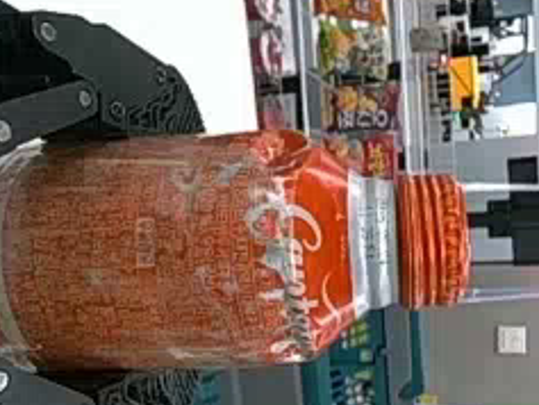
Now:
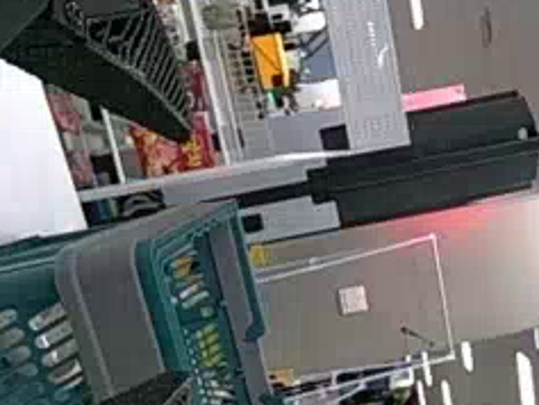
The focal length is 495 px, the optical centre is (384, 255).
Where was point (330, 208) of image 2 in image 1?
[506, 243]
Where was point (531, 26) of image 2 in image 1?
out of view
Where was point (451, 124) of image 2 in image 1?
out of view
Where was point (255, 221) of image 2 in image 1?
hidden
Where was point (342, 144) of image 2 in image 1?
[530, 177]
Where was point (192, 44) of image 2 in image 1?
[394, 65]
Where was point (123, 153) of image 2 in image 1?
hidden
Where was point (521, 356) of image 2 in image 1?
out of view
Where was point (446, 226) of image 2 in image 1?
out of view
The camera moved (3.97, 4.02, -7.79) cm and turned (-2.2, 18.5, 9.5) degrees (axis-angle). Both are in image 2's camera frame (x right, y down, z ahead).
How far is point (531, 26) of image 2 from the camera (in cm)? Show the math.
In image 1: out of view, so can't triangulate
Estimated depth ≈ 342.9 cm
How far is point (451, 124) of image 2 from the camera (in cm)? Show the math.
In image 1: out of view, so can't triangulate
Estimated depth ≈ 165.2 cm
